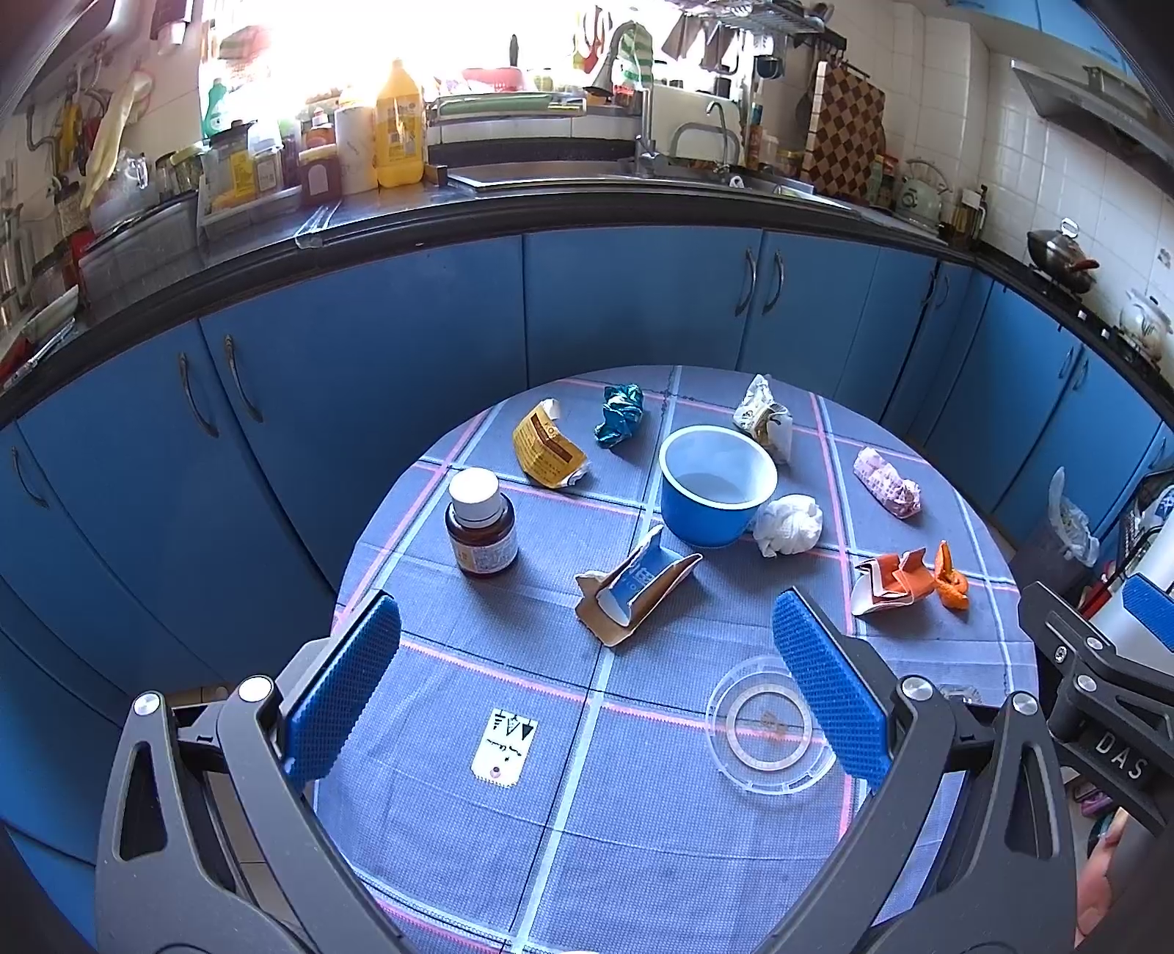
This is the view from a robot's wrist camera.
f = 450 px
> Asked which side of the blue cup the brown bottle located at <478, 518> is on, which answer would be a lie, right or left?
right
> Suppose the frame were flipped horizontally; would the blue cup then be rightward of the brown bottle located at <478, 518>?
no
